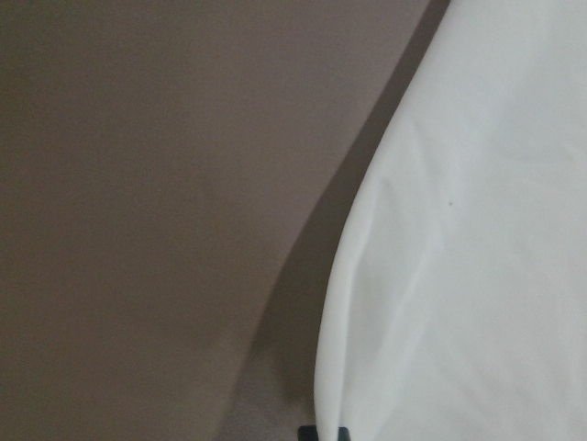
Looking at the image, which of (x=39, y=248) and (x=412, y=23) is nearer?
(x=39, y=248)

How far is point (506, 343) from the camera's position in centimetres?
19.0

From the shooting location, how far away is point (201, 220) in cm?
17.0

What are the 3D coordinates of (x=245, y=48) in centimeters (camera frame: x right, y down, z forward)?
(-2.0, -7.2, 17.5)

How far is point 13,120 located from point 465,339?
20.3 centimetres

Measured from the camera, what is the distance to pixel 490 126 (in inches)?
7.57

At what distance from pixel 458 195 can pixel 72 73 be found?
0.165m

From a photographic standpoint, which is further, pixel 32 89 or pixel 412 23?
pixel 412 23

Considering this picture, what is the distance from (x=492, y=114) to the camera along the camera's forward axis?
0.193m

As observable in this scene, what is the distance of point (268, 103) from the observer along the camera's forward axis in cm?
17.6

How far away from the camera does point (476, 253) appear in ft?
0.621

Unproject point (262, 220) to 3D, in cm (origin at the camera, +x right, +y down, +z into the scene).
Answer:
(-1.3, -0.1, 17.4)

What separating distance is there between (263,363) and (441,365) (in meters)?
0.077

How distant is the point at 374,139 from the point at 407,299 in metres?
0.070

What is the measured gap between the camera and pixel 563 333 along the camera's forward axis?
195 millimetres

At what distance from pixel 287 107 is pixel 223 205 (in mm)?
48

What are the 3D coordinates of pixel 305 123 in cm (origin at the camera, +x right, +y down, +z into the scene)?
(0.5, -4.2, 17.8)

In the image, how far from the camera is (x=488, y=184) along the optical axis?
0.191 metres

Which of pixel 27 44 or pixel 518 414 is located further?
pixel 518 414

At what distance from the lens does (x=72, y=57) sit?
0.163 m
